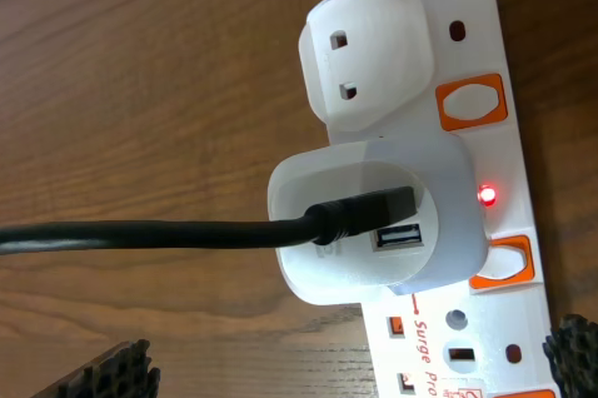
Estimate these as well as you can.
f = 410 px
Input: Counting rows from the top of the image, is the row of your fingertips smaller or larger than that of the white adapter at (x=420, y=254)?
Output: larger
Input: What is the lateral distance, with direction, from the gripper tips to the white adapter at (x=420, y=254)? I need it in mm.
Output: right: 23 mm
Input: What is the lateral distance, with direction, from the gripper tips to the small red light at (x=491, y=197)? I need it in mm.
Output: right: 51 mm
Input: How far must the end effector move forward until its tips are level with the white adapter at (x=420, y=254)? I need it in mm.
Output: approximately 24 mm
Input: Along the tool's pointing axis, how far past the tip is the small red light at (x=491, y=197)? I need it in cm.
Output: approximately 5.2 cm
